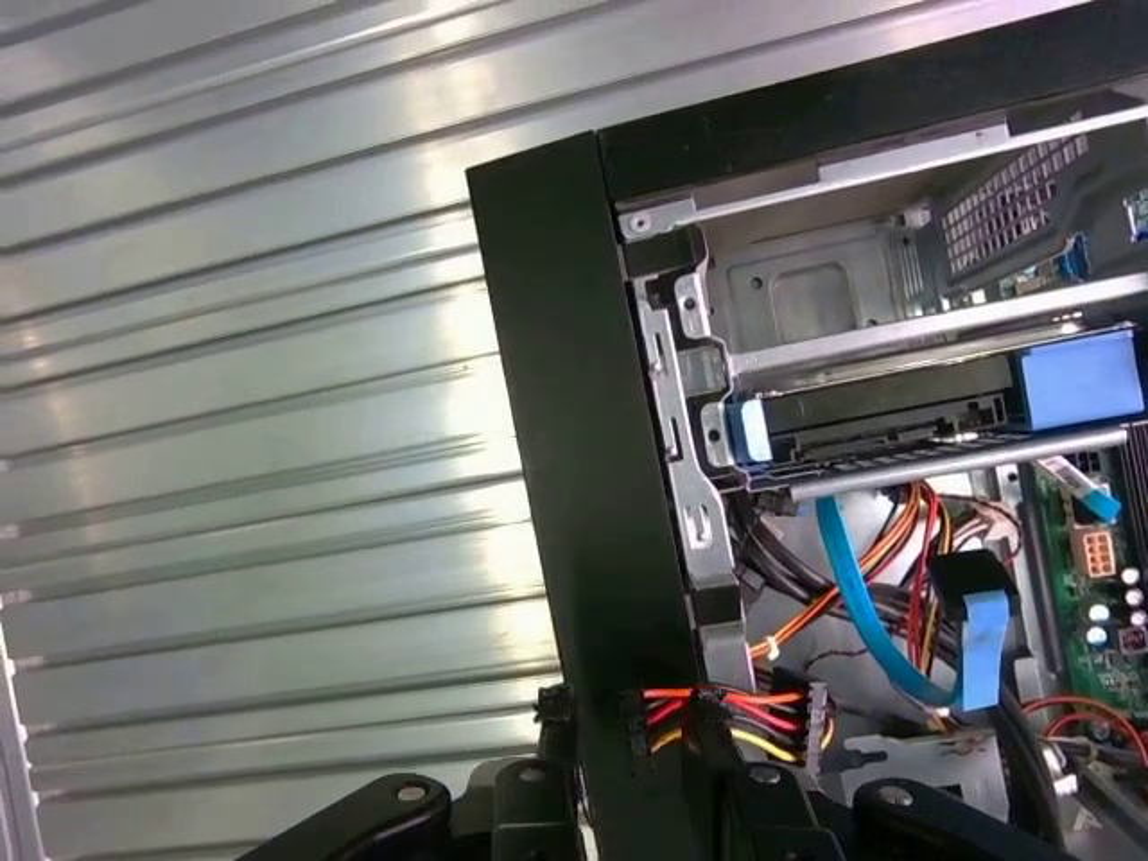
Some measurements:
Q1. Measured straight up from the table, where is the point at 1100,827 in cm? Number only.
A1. 7.4

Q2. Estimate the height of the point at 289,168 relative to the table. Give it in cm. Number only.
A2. 0.0

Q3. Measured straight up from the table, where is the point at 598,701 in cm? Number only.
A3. 17.9

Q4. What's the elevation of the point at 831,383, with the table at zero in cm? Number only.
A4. 15.9

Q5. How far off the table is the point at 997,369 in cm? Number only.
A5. 15.8

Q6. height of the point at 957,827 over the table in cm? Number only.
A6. 26.6

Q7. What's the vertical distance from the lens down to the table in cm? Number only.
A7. 36.1

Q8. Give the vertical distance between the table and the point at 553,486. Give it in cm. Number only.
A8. 17.8

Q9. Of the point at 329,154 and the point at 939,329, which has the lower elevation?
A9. point at 329,154

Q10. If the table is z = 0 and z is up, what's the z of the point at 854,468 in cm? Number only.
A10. 15.0

